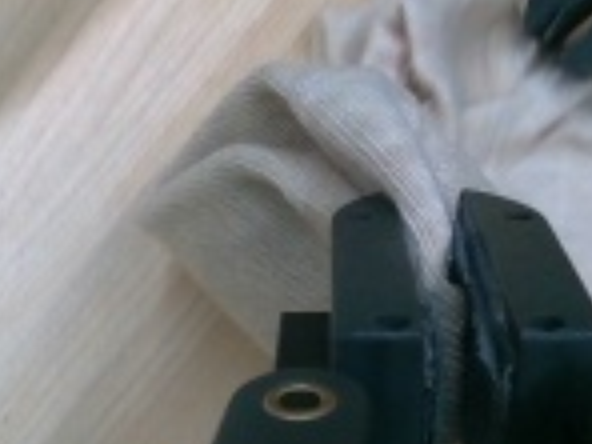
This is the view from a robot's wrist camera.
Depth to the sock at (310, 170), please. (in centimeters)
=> 12 centimeters
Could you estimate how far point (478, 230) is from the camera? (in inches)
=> 4 inches
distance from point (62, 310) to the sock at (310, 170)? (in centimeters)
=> 7 centimeters
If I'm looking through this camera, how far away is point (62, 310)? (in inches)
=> 7 inches
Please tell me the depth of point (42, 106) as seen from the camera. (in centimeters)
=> 19 centimeters
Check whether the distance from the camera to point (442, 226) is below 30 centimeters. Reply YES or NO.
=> YES
